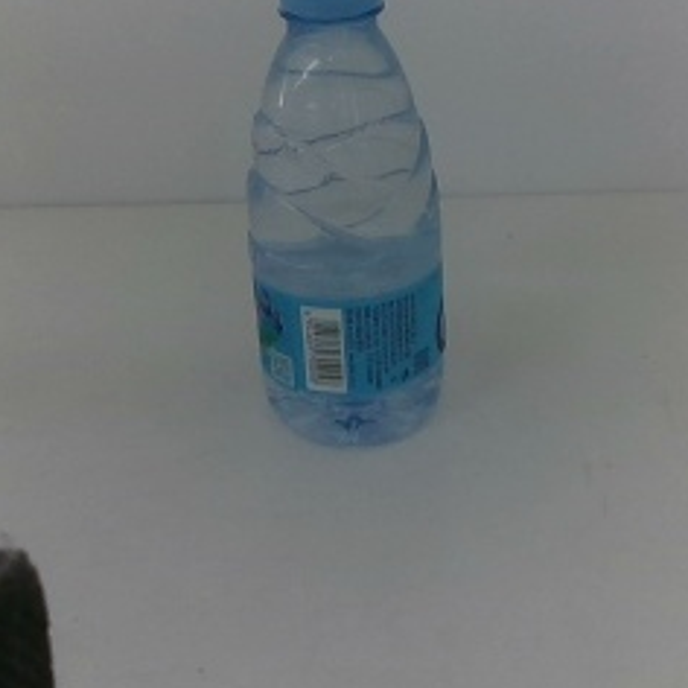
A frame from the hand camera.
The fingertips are 18 cm off the table.
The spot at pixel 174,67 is 7 cm above the table.
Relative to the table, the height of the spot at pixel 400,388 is 3 cm.
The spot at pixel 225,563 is 0 cm above the table.
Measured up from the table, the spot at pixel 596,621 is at 0 cm.
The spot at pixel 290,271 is 8 cm above the table.
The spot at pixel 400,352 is 4 cm above the table.
